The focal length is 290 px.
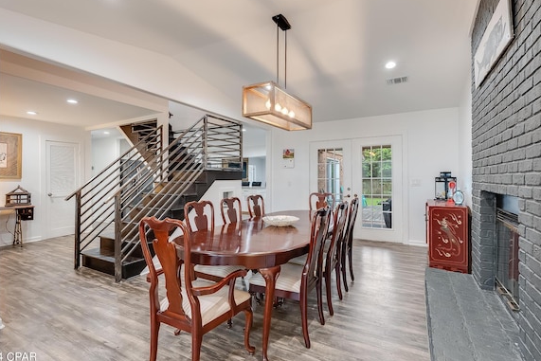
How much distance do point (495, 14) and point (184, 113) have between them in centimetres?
541

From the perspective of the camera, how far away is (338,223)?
2.57m

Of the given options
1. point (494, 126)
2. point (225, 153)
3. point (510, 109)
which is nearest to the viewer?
point (510, 109)

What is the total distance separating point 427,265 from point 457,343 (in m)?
2.09

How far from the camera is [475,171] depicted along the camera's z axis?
9.44 feet

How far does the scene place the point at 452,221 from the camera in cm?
340

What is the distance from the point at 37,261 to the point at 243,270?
396 cm

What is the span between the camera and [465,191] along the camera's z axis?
12.8ft

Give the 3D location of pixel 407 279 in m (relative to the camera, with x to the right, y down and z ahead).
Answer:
(1.60, 1.14, 3.39)

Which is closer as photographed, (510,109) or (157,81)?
(510,109)

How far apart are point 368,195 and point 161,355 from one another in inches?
176

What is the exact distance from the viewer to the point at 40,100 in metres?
4.24

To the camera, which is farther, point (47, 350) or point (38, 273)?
point (38, 273)

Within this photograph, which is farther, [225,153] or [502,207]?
[225,153]

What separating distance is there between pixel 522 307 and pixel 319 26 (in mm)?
2852

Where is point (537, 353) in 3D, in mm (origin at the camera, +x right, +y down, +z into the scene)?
(1310, 848, 1435)

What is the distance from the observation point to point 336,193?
579 centimetres

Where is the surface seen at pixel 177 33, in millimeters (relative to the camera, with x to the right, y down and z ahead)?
(-1030, -1632, 3158)

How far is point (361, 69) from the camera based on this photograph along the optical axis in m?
3.83

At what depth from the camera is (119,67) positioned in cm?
316

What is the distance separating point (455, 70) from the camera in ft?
12.1

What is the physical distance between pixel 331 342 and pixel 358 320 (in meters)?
0.43

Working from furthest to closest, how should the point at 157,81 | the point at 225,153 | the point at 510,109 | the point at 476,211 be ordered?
the point at 225,153 → the point at 157,81 → the point at 476,211 → the point at 510,109
